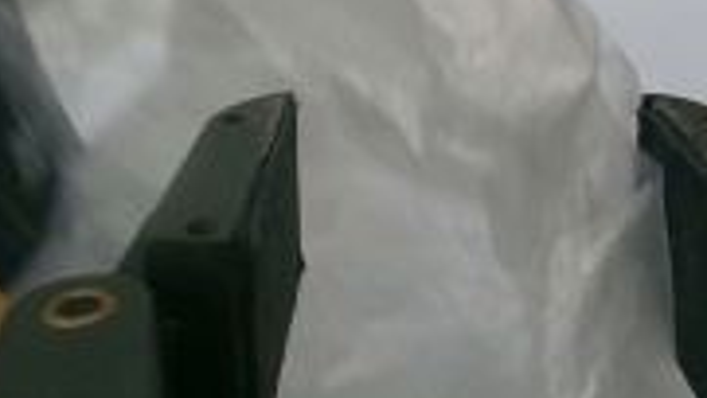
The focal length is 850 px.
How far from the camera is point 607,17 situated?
0.826ft

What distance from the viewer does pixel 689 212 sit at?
0.086 meters

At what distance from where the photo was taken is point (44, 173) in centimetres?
14.6

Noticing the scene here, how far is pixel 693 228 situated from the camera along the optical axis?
0.281 ft

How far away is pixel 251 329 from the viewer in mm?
75

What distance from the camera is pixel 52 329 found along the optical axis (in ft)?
0.223

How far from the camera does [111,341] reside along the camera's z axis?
0.217 ft

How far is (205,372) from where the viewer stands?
0.246 ft
